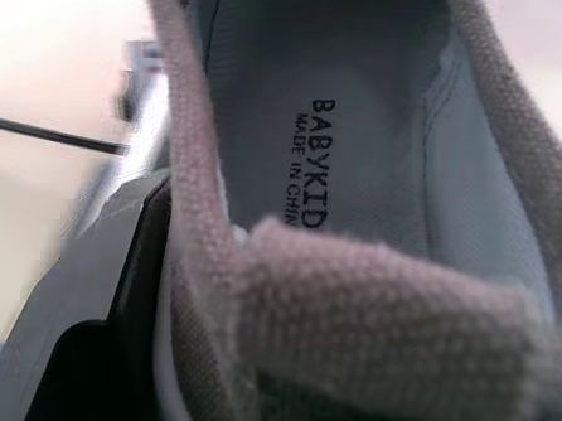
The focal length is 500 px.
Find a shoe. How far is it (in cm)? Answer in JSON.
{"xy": [406, 145], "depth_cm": 11.7}
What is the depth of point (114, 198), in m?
0.08
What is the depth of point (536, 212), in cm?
6.1
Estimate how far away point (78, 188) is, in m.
0.20
